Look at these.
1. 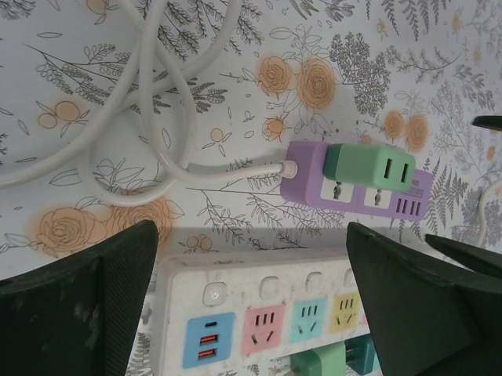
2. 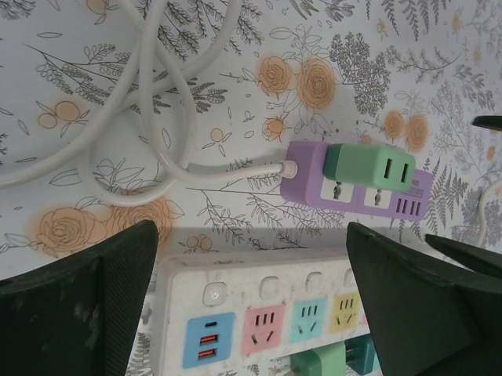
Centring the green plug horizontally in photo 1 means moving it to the left.
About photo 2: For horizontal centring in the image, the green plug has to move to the left.
